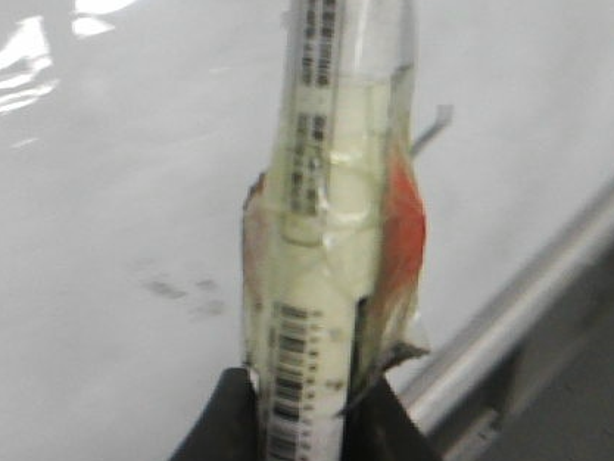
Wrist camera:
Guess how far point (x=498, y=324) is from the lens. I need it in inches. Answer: approximately 10.1 in
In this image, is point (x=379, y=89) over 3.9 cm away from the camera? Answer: yes
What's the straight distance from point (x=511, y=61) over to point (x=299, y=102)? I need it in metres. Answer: approximately 0.169 m
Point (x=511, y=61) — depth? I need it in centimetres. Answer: approximately 23.8 cm
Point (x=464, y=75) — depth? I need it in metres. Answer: approximately 0.231 m
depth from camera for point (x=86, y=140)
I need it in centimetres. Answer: approximately 18.9 cm
